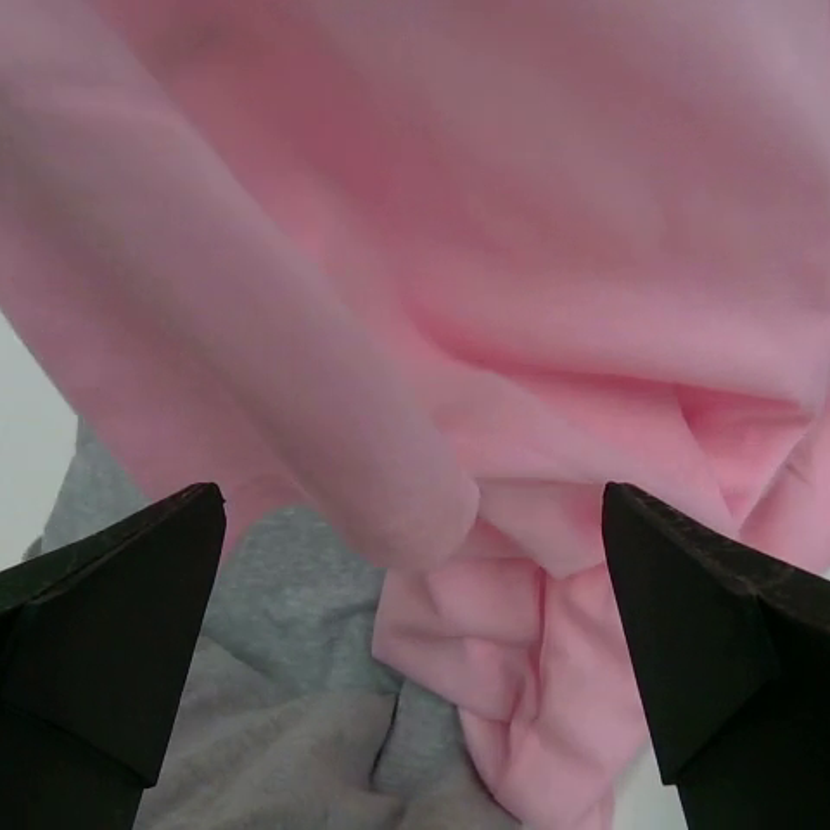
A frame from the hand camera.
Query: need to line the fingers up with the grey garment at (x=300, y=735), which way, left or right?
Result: left
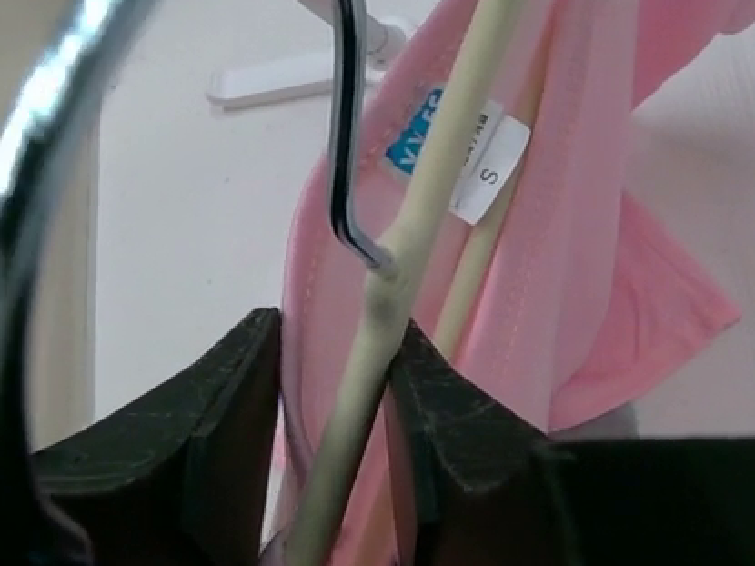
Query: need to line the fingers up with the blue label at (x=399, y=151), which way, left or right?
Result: right
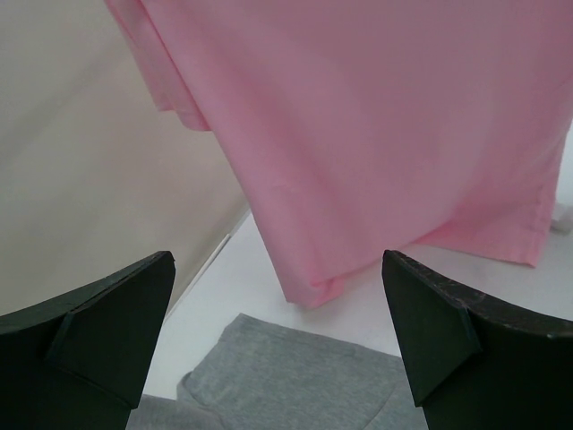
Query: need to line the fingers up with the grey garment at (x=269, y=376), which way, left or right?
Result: left
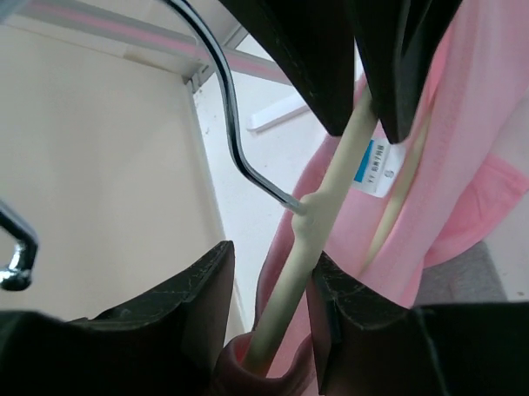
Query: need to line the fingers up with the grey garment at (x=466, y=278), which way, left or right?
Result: right
